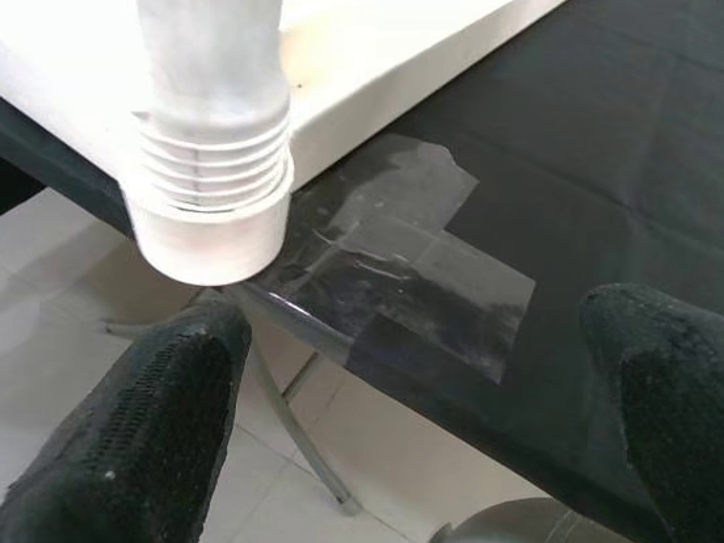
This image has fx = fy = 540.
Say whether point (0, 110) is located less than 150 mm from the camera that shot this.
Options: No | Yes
No
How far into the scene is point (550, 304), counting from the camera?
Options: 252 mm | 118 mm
252 mm
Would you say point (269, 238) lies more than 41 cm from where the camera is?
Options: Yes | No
No
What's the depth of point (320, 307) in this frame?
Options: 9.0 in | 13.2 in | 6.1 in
9.0 in
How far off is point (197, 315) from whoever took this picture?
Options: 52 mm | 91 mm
91 mm
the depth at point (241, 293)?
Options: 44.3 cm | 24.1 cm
24.1 cm
